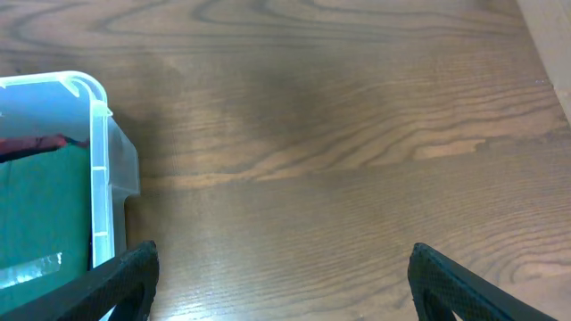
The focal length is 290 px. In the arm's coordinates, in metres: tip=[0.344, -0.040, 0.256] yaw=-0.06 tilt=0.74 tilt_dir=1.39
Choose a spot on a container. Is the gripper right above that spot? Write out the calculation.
Container: pixel (54, 102)
Spot straight below the gripper: (259, 255)
Error right in the image ≈ -0.193 m
Error up in the image ≈ 0.133 m
Image right, in the arm's axes = (cos(yaw), sin(yaw)) = (cos(-0.06), sin(-0.06)) = (0.998, -0.060)
Image up, in the arm's axes = (-sin(yaw), cos(yaw)) = (0.060, 0.998)
Move = error right · image right + error up · image up = -0.193 · (0.998, -0.060) + 0.133 · (0.060, 0.998) = (-0.185, 0.144) m
Goal = tip + move = (0.344, -0.040) + (-0.185, 0.144) = (0.159, 0.104) m
Length of the move = √((-0.185)² + 0.144²) = 0.234 m
Lined up (within 0.02 m)? 0.234 ≥ 0.02, so no
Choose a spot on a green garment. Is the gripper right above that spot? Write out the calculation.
Green garment: pixel (45, 178)
Spot straight below the gripper: (259, 255)
Error right in the image ≈ -0.174 m
Error up in the image ≈ 0.057 m
Image right, in the arm's axes = (cos(yaw), sin(yaw)) = (cos(-0.06), sin(-0.06)) = (0.998, -0.060)
Image up, in the arm's axes = (-sin(yaw), cos(yaw)) = (0.060, 0.998)
Move = error right · image right + error up · image up = -0.174 · (0.998, -0.060) + 0.057 · (0.060, 0.998) = (-0.170, 0.067) m
Goal = tip + move = (0.344, -0.040) + (-0.170, 0.067) = (0.174, 0.027) m
Length of the move = √((-0.170)² + 0.067²) = 0.183 m
Lined up (within 0.02 m)? 0.183 ≥ 0.02, so no
